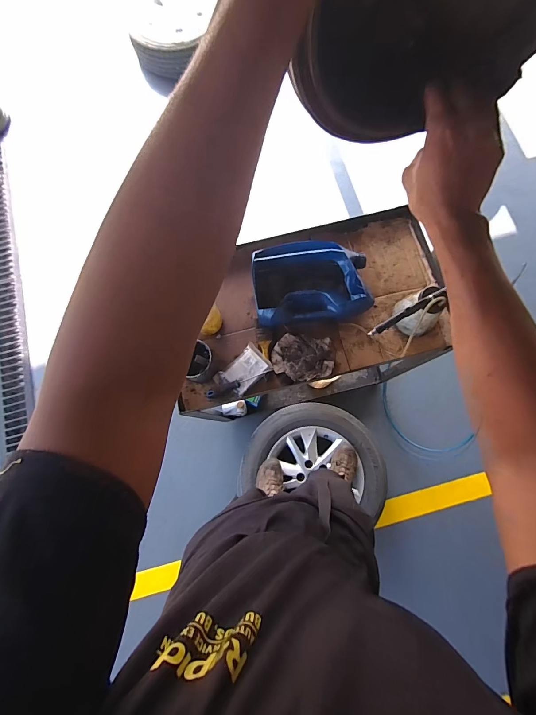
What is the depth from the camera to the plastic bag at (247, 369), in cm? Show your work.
Edges: (228, 383), (261, 353)
Physical size across the view ≈ 12.6 cm
Size in pixels = √((261 − 228)² + (383 − 353)²) = 45 px
Focal length ≈ 340 px
Depth = focal length × physical size ÷ size in pixels = 340 × 12.6 ÷ 45 = 95.2 cm
